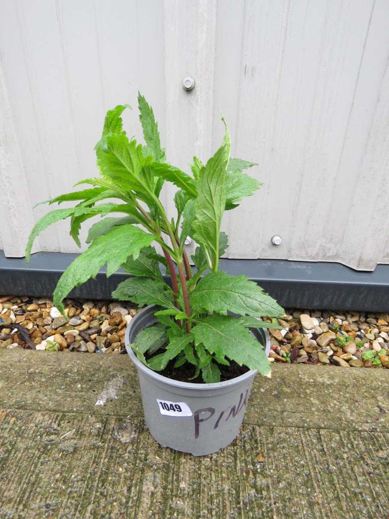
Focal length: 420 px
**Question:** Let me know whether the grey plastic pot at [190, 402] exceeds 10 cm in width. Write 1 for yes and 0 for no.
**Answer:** 1

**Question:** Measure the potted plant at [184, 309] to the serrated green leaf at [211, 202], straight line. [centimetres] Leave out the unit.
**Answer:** 14.6

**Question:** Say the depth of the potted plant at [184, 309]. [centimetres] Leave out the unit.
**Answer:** 50.4

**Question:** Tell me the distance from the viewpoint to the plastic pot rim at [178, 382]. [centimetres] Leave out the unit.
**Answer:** 48.8

